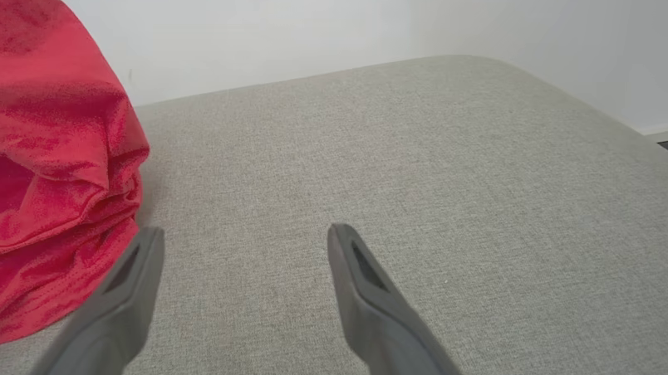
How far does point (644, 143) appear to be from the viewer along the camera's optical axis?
35.4cm

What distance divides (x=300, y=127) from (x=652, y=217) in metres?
0.255

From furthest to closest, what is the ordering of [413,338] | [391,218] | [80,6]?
[80,6], [391,218], [413,338]

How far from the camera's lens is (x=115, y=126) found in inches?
8.91

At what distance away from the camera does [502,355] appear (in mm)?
200

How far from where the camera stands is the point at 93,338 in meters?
0.066

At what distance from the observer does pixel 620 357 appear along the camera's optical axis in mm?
201

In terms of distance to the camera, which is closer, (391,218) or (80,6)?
(391,218)

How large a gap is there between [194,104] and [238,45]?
0.741ft

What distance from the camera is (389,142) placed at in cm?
34.7

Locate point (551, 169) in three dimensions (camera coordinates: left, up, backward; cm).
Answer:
(-15.1, 1.1, -31.8)

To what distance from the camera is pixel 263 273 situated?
0.236 m

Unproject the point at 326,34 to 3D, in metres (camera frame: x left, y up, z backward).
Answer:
(0.014, 0.237, -0.661)

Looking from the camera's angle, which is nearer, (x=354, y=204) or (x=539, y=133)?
(x=354, y=204)

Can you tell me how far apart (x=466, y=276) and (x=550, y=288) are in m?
0.042

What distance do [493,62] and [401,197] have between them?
33.9 cm

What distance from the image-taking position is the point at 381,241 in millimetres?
256

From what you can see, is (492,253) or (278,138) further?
(278,138)

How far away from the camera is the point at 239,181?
1.005ft

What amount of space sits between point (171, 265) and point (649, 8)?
85.9 cm

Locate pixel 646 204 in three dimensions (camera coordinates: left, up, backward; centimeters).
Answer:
(-19.5, -1.2, -28.7)

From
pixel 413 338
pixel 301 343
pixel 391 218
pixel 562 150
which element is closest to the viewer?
pixel 413 338

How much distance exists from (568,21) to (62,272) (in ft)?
2.642
